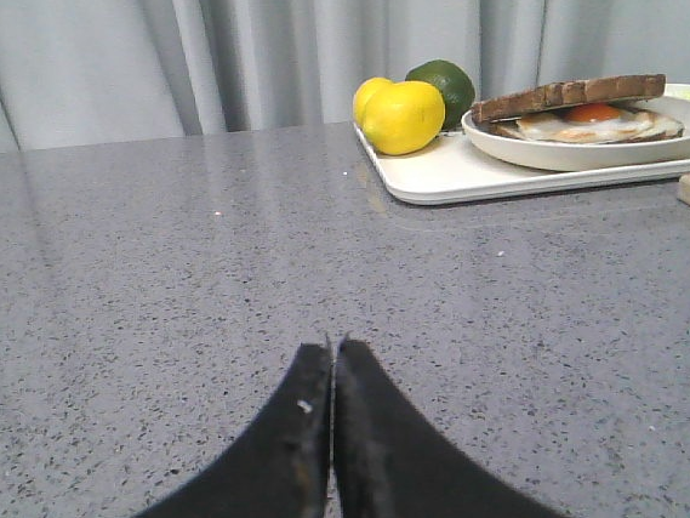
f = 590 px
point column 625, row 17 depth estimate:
738mm.
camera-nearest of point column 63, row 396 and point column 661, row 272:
Point column 63, row 396.
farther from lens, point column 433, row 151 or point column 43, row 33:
Point column 43, row 33.
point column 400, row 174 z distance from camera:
489mm.
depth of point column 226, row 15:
671mm.
